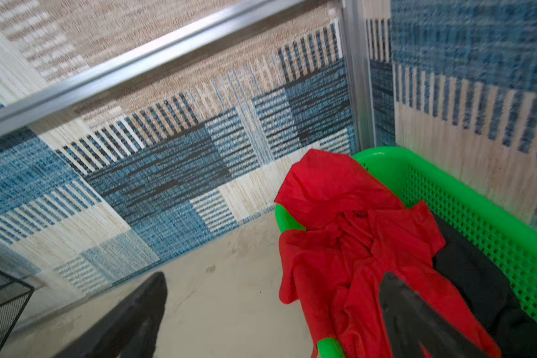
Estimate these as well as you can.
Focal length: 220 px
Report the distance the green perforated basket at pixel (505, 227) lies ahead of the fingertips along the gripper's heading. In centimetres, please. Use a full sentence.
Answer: Looking down the gripper's axis, the fingertips are behind the green perforated basket at pixel (505, 227) by 13.2 centimetres.
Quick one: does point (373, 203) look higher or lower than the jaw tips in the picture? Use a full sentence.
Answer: Point (373, 203) is higher in the picture.
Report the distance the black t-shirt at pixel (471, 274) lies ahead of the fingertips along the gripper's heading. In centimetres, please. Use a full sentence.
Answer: Looking down the gripper's axis, the fingertips are behind the black t-shirt at pixel (471, 274) by 12.3 centimetres.
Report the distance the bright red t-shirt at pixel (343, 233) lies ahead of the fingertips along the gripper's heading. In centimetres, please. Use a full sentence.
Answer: Looking down the gripper's axis, the fingertips are behind the bright red t-shirt at pixel (343, 233) by 21.4 centimetres.
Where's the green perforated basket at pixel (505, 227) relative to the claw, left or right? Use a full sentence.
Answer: In this image, the green perforated basket at pixel (505, 227) sits on the gripper's right.
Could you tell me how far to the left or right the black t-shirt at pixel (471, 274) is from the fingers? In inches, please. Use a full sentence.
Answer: Seen from the wrist camera, the black t-shirt at pixel (471, 274) is offset from the fingertips by 10.0 inches to the right.
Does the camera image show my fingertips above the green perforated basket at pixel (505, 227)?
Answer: No.
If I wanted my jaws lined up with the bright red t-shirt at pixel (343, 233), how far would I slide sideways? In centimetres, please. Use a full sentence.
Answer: The off-center distance of the bright red t-shirt at pixel (343, 233) from the gripper centerline is 11.9 centimetres to the right.
